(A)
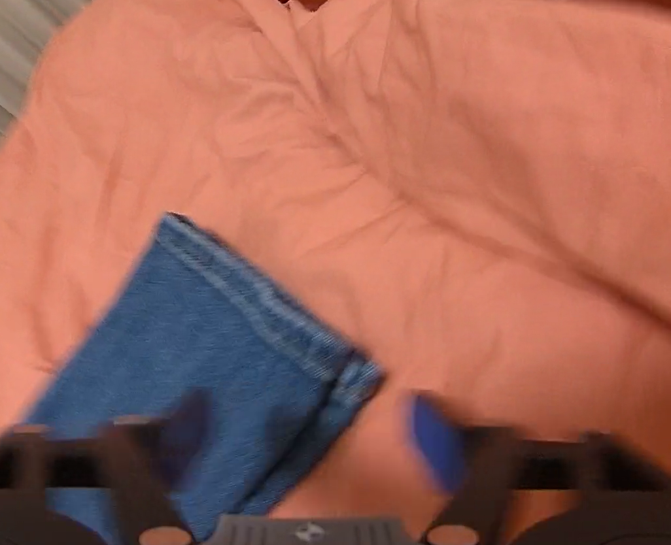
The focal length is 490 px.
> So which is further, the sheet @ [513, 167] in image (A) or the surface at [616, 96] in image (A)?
the sheet @ [513, 167] in image (A)
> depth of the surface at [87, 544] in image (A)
5.0cm
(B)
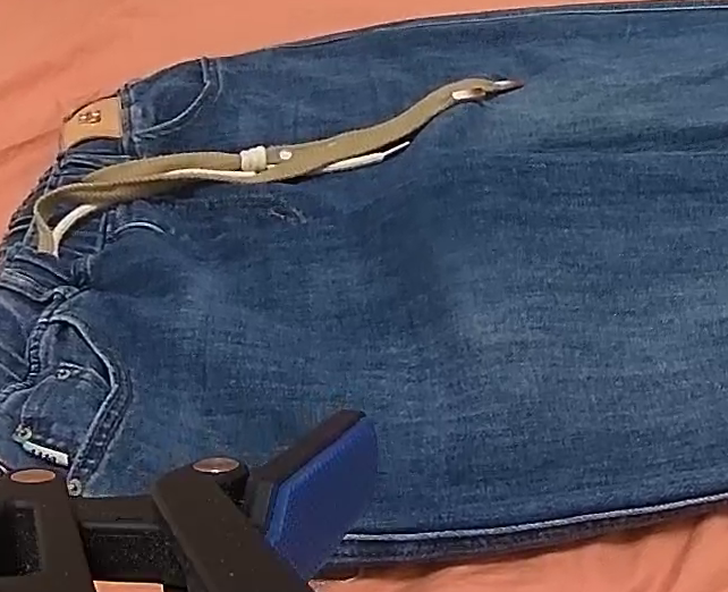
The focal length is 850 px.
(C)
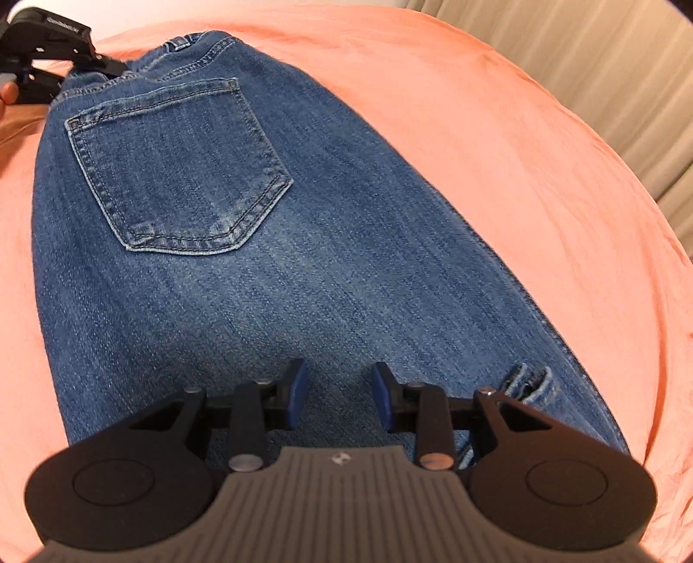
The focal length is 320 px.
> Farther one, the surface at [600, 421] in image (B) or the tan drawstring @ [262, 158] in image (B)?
the tan drawstring @ [262, 158] in image (B)
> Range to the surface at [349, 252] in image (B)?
43.6cm
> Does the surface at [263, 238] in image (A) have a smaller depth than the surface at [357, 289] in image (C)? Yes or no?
no
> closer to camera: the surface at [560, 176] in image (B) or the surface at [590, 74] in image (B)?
the surface at [560, 176] in image (B)
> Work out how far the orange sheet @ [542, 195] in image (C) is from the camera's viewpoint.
29.5cm
